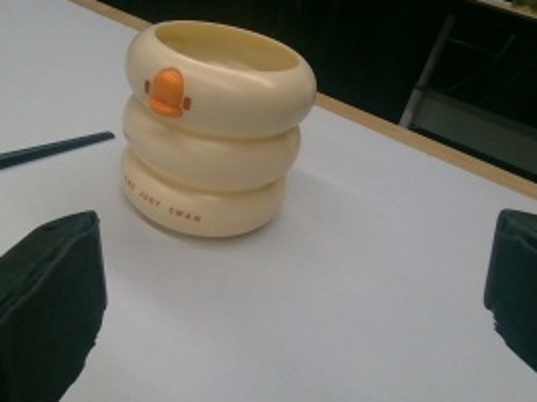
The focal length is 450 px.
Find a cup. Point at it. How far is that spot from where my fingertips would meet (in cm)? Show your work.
Where the fingertips would meet: at (289, 227), depth ~ 11.2 cm
Cup: at (221, 80), depth ~ 20.3 cm
Ahead = object depth - fingertip depth = 20.3 - 11.2 = 9.1 cm
Right of the fingertips ~ -2.4 cm
Down from the fingertips ~ -6.2 cm
Distance = sqrt(ahead**2 + right**2 + down**2) = sqrt(9.1**2 + (-2.4)**2 + (-6.2)**2) = 11.3 cm
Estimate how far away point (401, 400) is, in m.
0.20
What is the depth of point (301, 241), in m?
0.28
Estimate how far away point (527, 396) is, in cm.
21.5
